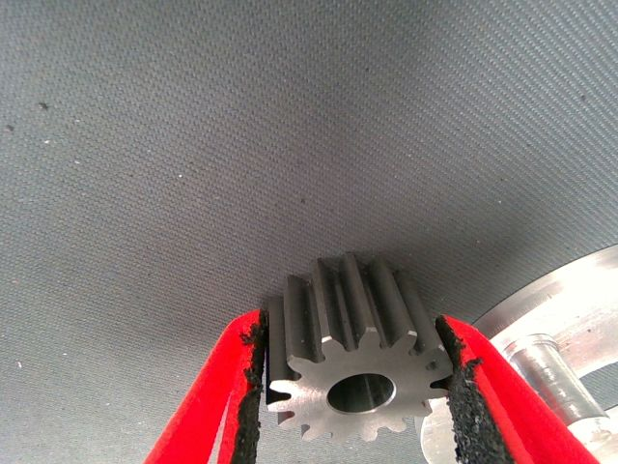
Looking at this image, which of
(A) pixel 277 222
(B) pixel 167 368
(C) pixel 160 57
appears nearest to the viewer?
(C) pixel 160 57

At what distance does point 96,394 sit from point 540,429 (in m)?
0.116

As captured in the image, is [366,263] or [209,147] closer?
[209,147]

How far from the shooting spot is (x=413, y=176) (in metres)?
0.082

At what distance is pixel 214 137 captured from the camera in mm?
73

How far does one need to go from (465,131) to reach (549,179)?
0.027 meters

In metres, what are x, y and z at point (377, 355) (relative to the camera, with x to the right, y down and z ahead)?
(0.013, 0.024, 0.077)

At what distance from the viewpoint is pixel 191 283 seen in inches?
3.61

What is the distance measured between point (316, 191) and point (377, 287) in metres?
0.026

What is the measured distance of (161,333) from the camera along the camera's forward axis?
100mm

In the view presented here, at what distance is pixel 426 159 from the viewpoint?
0.081 m

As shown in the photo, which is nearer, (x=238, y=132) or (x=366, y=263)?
(x=238, y=132)

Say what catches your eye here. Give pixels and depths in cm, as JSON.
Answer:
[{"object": "planetary gear", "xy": [352, 362], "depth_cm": 7.7}]

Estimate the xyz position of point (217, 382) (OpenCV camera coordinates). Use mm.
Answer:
(-19, 28, 72)

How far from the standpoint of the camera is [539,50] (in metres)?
0.071

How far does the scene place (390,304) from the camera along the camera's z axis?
3.19 inches

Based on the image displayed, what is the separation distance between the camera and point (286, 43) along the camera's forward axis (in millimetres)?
65

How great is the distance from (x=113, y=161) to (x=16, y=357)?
0.220 ft
